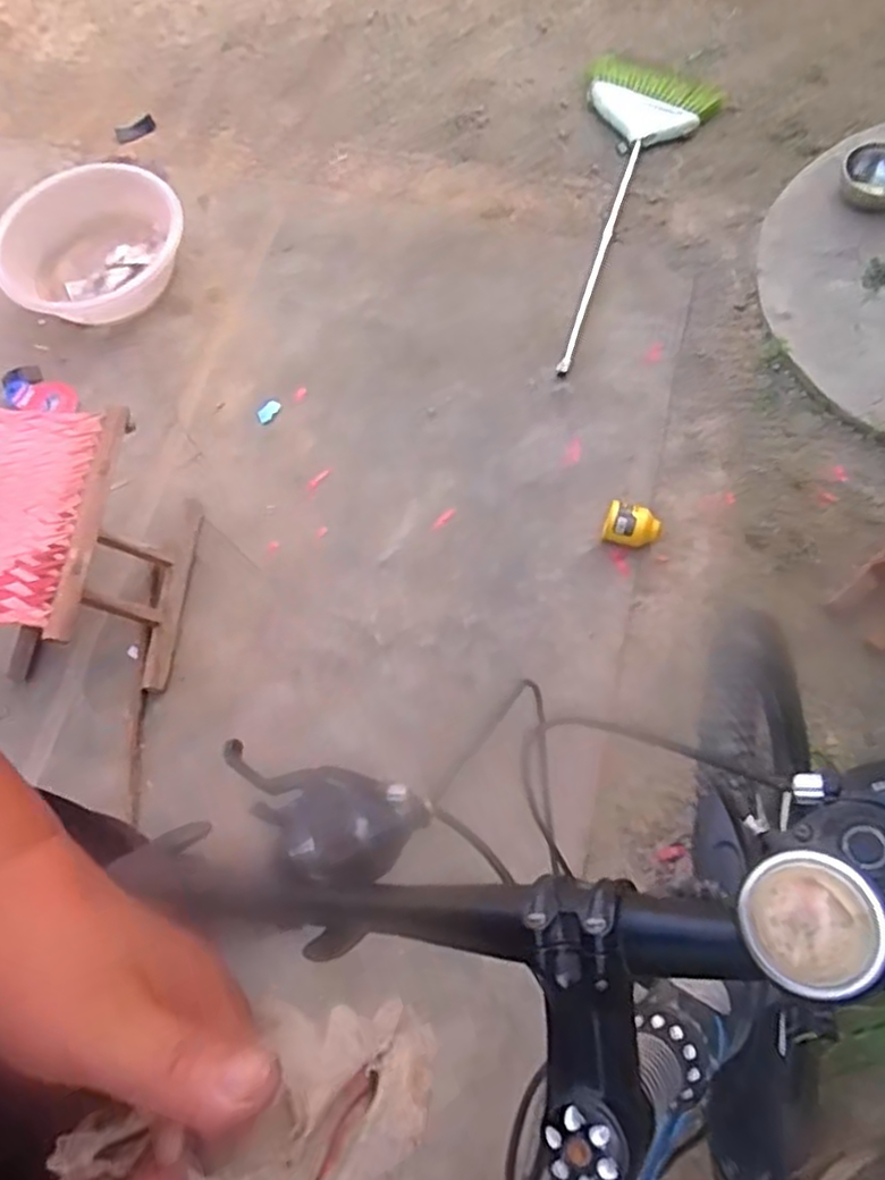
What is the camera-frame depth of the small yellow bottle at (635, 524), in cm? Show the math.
Opposite edges: (604, 520), (660, 533)
Actual span across the view ≈ 9.2 cm
Span in pixels = √((660 − 604)² + (533 − 520)²) = 57 px
Focal length ≈ 760 px
Depth = focal length × actual span / span in pixels = 760 × 9.2 / 57 = 122.7 cm
